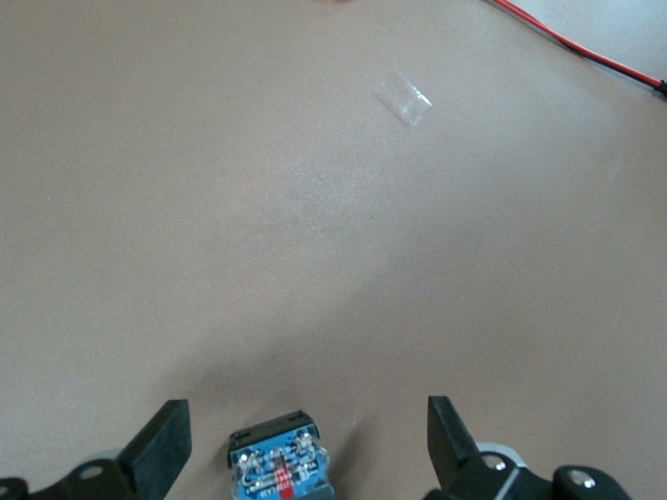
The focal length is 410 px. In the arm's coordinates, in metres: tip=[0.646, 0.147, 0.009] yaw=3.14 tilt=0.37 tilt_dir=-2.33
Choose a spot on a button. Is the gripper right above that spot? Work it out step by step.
Button: at (279, 469)
Spot straight below the gripper: (303, 398)
Gap right in the image ≈ -0.014 m
Gap up in the image ≈ -0.020 m
Image right, in the arm's axes = (cos(yaw), sin(yaw)) = (cos(3.14), sin(3.14)) = (-1.000, 0.002)
Image up, in the arm's axes = (-sin(yaw), cos(yaw)) = (-0.002, -1.000)
Move = gap right × image right + gap up × image up = -0.014 × (-1.000, 0.002) + (-0.020) × (-0.002, -1.000) = (0.014, 0.020) m
New position = tip + move = (0.646, 0.147) + (0.014, 0.020) = (0.660, 0.167) m
Distance to move = √(0.014² + 0.020²) = 0.024 m
Lined up (within 0.02 m)? 0.024 ≥ 0.02, so no
